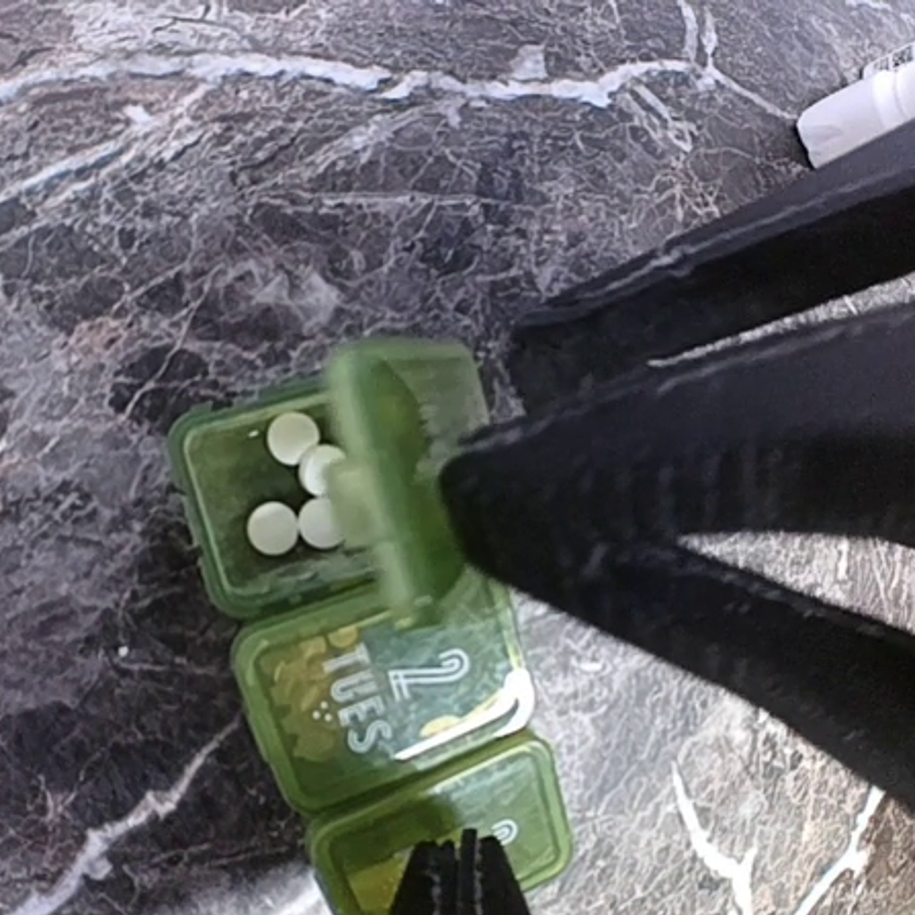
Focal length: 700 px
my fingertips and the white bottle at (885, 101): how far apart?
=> approx 199 mm
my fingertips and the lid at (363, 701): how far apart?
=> approx 29 mm
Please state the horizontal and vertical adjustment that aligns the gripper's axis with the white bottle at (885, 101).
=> right: 113 mm, then up: 125 mm
